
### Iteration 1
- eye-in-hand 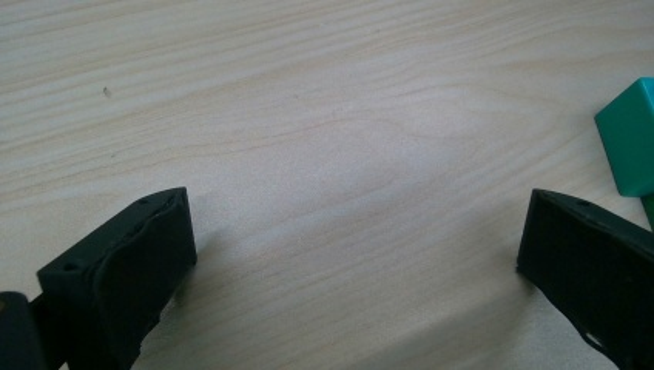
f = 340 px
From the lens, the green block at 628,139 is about 10.3 cm away.
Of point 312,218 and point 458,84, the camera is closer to point 312,218.
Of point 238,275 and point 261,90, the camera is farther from point 261,90.
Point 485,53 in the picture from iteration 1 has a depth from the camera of 13.2 cm.

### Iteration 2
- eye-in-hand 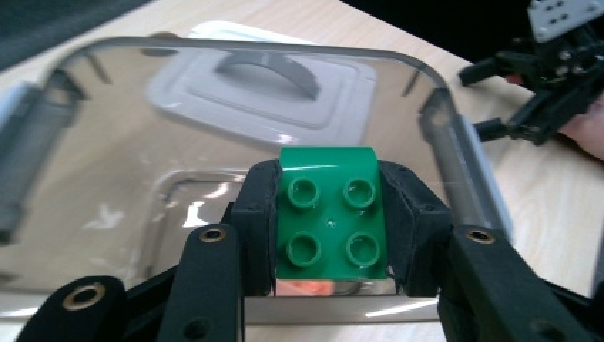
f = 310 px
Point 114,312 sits 5.6 cm from the camera.
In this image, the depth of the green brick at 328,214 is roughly 9.9 cm.

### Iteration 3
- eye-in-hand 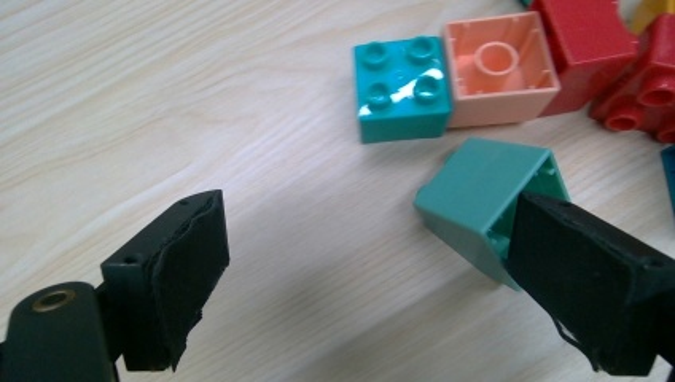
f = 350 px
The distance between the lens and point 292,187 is 13.6 cm.
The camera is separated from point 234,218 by 13.5 cm.
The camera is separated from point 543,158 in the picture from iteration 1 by 11.1 cm.

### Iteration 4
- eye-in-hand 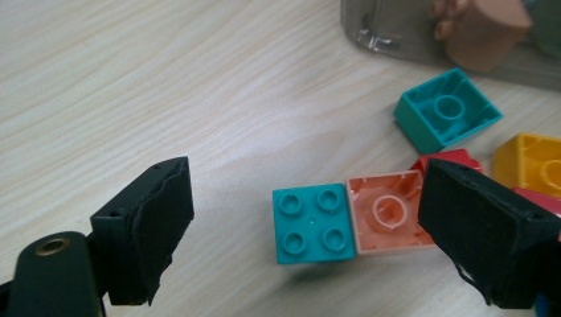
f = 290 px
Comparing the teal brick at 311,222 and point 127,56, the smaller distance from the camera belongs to the teal brick at 311,222.
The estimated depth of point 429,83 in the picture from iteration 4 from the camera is 13.8 cm.

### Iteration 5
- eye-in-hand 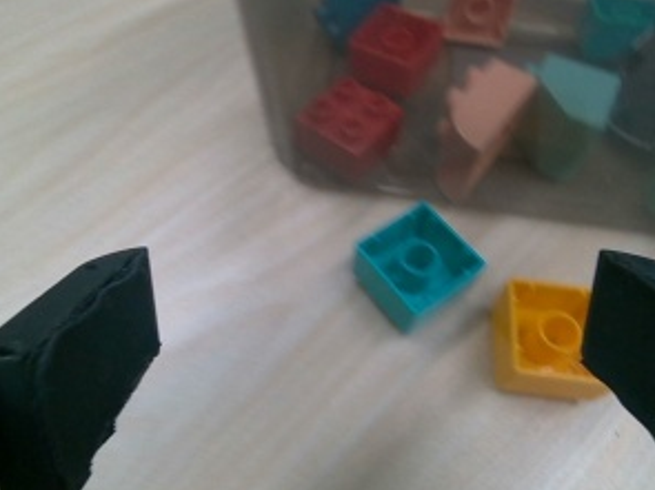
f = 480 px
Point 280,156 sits 19.9 cm from the camera.
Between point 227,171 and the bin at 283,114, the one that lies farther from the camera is point 227,171.
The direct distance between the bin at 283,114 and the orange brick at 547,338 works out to 11.6 cm.
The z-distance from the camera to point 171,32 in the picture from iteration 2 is 41.0 cm.
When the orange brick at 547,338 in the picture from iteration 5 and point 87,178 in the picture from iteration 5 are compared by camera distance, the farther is point 87,178 in the picture from iteration 5.
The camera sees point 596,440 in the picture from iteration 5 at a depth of 15.2 cm.
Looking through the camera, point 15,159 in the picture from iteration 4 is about 17.3 cm away.
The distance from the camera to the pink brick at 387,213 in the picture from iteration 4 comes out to 12.0 cm.
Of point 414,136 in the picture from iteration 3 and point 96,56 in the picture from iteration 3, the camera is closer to point 414,136 in the picture from iteration 3.
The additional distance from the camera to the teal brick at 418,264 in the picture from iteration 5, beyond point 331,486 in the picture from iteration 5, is 2.4 cm.
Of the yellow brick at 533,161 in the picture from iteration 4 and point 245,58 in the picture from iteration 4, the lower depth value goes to the yellow brick at 533,161 in the picture from iteration 4.
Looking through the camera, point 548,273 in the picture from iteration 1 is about 7.6 cm away.
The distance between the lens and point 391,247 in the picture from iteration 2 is 9.0 cm.
